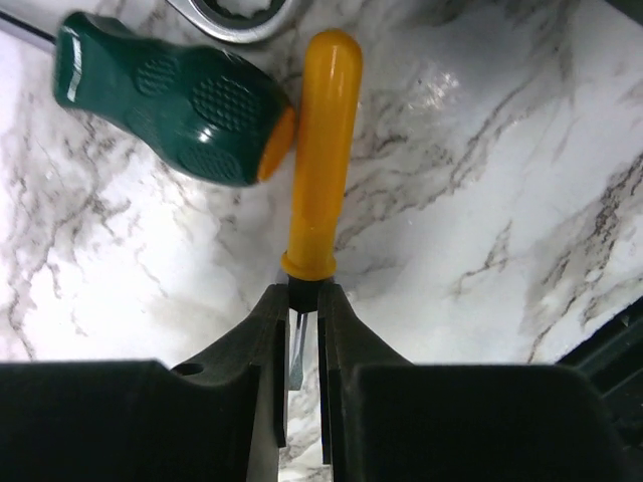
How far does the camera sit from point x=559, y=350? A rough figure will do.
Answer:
It's roughly 0.17 m from the lens.
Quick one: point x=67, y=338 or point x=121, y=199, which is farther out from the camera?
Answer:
I think point x=67, y=338.
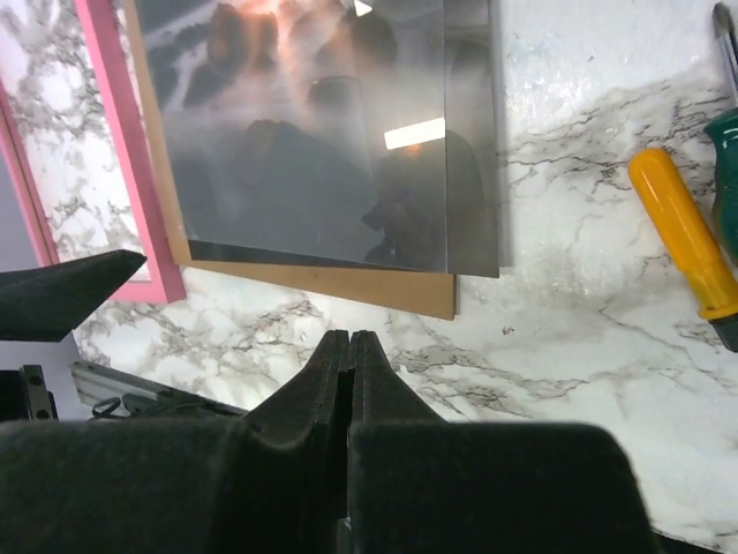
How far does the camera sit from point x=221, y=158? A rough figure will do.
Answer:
It's roughly 0.36 m from the lens.
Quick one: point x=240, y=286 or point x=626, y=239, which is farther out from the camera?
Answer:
I think point x=240, y=286.
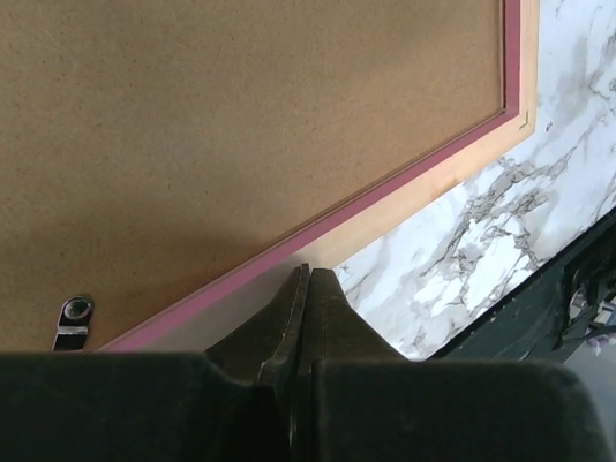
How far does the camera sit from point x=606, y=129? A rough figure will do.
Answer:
It's roughly 0.32 m from the lens.
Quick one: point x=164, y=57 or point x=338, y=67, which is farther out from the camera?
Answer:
I think point x=338, y=67.
